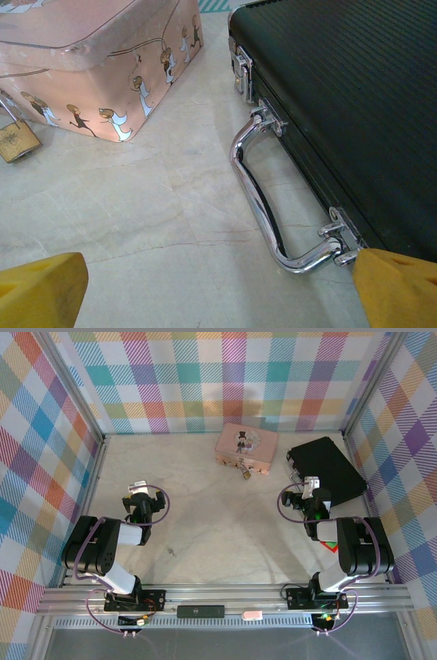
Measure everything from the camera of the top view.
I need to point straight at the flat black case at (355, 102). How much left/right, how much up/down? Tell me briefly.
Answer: It needs 66 mm to the right and 43 mm up.
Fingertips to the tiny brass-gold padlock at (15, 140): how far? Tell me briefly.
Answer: 218 mm from the fingertips.
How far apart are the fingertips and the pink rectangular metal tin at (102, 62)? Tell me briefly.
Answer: The gap is 157 mm.
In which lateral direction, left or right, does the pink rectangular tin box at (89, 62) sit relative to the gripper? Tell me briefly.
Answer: The pink rectangular tin box at (89, 62)? left.
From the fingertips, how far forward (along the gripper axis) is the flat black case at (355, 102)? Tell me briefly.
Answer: 61 mm along the approach axis.
